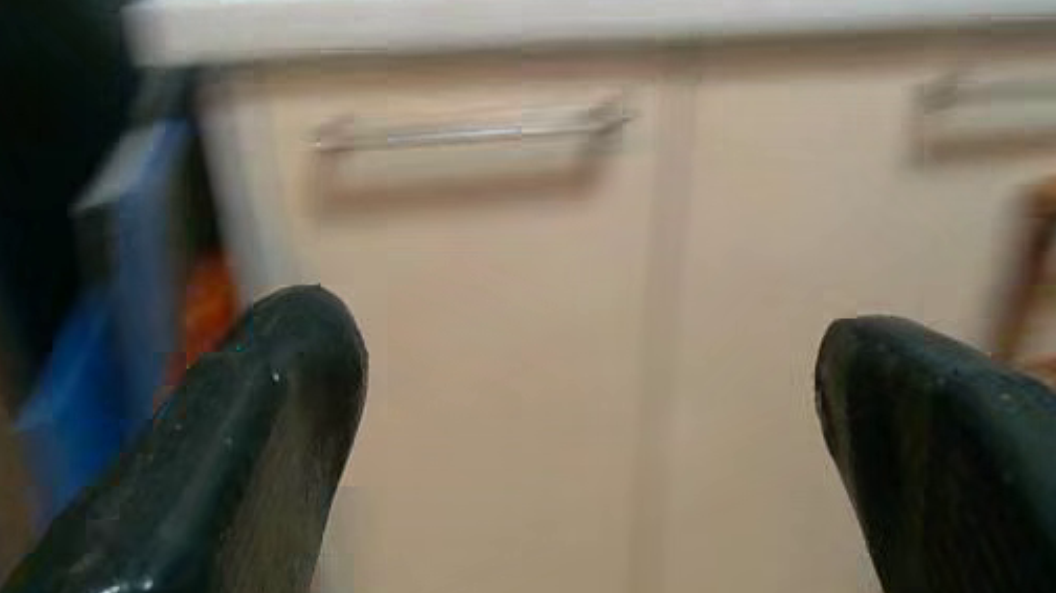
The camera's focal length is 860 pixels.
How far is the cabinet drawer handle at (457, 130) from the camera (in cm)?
55.6
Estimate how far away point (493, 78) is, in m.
0.535
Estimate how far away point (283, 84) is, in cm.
50.9
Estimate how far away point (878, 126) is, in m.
0.600
